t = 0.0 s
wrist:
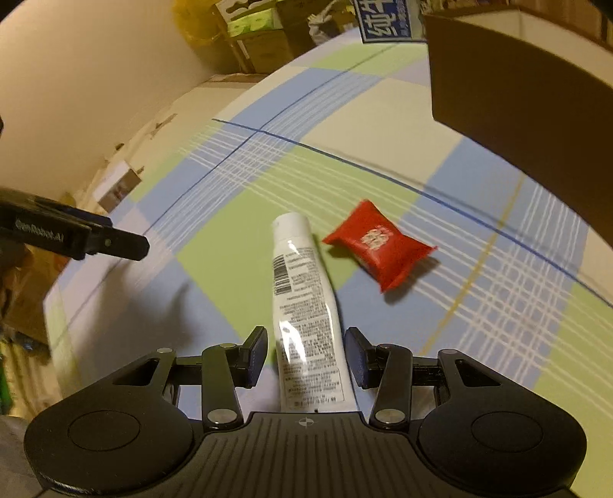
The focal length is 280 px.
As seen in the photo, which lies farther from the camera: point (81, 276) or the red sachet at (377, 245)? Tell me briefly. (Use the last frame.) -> Point (81, 276).
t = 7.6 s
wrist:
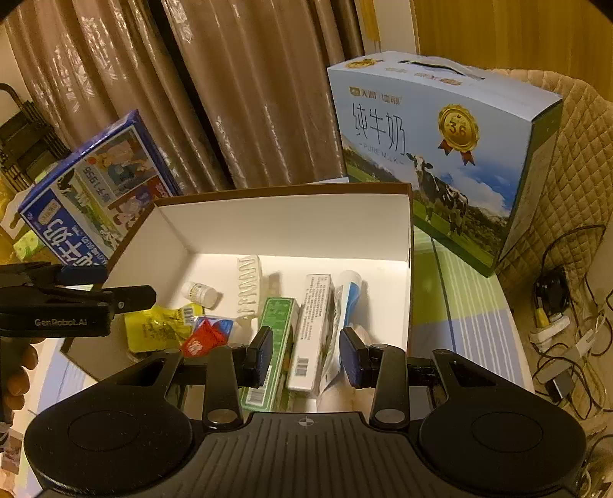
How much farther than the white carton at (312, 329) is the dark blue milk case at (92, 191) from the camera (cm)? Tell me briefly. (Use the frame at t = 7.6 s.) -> By about 10.1 centimetres.
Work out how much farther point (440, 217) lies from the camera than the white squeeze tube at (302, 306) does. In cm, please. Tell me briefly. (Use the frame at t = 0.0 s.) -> Looks like 4.8 centimetres.
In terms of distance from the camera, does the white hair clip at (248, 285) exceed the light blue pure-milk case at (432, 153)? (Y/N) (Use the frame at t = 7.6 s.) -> Y
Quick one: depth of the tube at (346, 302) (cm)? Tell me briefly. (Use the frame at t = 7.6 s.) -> Around 28.0 centimetres.
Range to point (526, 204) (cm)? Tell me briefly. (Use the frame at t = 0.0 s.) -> Depth: 17.5 centimetres.
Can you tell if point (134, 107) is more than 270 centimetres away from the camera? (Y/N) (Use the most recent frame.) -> N
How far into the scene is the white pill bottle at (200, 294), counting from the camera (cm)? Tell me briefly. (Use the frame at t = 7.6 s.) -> 35.1 centimetres or so.
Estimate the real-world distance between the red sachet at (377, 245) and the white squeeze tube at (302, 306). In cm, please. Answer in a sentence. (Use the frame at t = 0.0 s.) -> They're about 6.1 centimetres apart.
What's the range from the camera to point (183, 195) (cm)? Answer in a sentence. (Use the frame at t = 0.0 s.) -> The camera is 30.1 centimetres from point (183, 195).
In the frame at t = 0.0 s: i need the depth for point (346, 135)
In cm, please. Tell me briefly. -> 27.0 centimetres, roughly.
